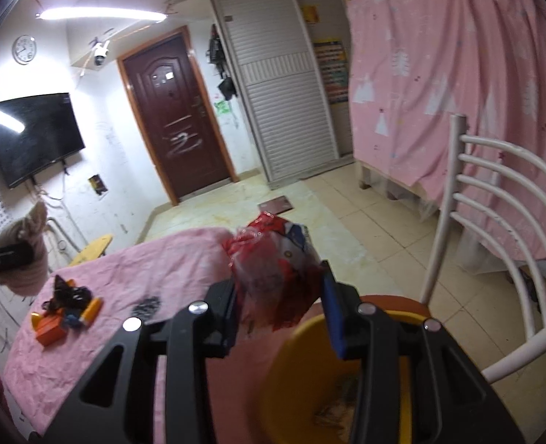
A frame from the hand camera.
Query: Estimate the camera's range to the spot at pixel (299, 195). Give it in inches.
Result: 76.3
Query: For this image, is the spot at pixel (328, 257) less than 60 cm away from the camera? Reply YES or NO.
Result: NO
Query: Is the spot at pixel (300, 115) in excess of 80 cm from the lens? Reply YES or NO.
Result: YES
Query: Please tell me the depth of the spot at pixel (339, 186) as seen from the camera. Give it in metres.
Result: 1.863
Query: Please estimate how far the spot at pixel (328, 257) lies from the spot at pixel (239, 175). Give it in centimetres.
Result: 176.7
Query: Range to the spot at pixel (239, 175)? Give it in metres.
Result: 2.674
